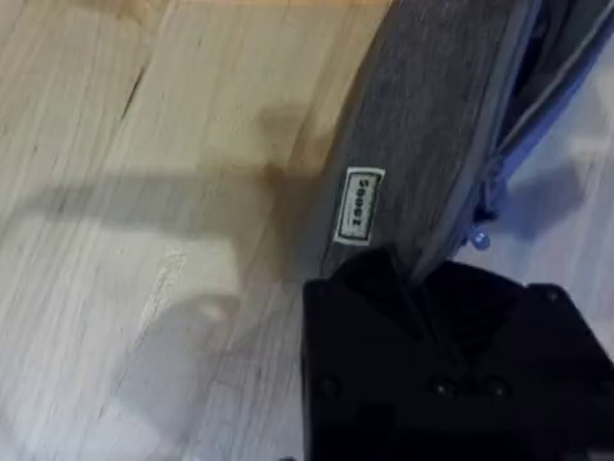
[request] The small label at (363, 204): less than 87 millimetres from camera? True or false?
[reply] False.
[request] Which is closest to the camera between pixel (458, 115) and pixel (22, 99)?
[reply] Pixel (458, 115).
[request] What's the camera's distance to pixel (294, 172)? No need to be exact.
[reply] 262 millimetres.
